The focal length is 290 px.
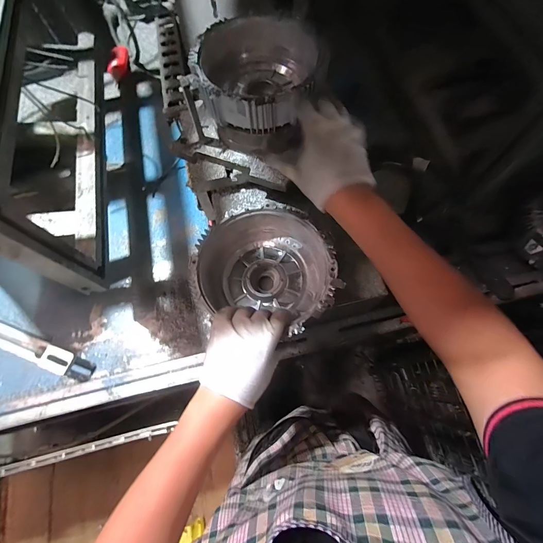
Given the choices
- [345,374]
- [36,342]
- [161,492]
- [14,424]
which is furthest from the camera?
[345,374]

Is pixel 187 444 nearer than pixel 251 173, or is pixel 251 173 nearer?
pixel 187 444

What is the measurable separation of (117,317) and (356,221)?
1.793 ft

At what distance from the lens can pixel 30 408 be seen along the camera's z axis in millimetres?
521

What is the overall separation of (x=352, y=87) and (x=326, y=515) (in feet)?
3.020

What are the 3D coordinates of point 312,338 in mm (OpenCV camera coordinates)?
(79, 130, 555)

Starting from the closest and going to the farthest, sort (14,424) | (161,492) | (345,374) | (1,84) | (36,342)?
(161,492), (1,84), (14,424), (36,342), (345,374)

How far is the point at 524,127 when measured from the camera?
0.425m

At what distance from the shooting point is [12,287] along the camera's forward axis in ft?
2.094

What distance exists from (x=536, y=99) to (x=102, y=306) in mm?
834

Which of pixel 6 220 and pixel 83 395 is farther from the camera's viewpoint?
pixel 83 395

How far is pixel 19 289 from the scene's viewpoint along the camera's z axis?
2.099ft

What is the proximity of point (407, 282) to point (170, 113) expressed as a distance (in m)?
0.550

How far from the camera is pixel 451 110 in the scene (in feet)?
2.368

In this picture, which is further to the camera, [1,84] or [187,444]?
[1,84]

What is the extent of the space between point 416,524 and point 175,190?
0.741 metres

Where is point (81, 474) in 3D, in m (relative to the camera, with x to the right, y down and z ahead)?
(-0.707, 0.757, 1.072)

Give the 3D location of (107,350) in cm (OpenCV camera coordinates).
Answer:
(-34.2, 16.6, 60.2)

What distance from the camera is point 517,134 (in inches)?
17.30

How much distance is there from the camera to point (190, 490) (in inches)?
12.48

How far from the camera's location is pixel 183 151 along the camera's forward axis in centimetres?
50.0

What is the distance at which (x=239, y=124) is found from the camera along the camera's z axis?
1.438 ft

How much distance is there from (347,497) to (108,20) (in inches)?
53.21
